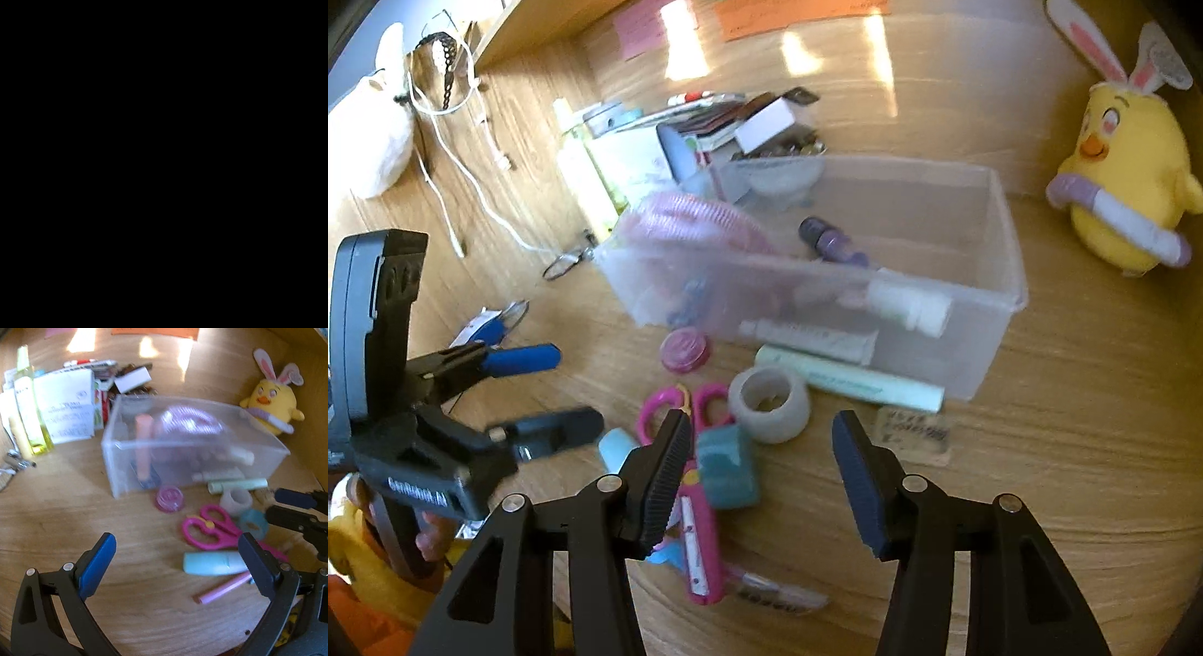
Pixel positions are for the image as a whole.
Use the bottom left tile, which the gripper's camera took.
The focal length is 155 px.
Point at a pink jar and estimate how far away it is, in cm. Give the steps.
Position in the image: (170, 498)
Edges: (155, 499), (184, 499)
Size in the image = 184 - 155 = 29 px
True size ~ 3.3 cm
Distance from the camera = focal length * true size / size in the image = 155 * 3.3 / 29 = 17.6 cm
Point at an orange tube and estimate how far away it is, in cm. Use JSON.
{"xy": [143, 441], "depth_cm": 13.1}
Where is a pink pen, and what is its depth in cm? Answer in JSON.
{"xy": [224, 589], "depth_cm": 12.2}
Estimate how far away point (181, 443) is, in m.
0.140
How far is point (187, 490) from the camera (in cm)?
20.5
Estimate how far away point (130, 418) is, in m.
0.254
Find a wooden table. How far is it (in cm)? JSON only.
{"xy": [59, 515], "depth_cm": 14.8}
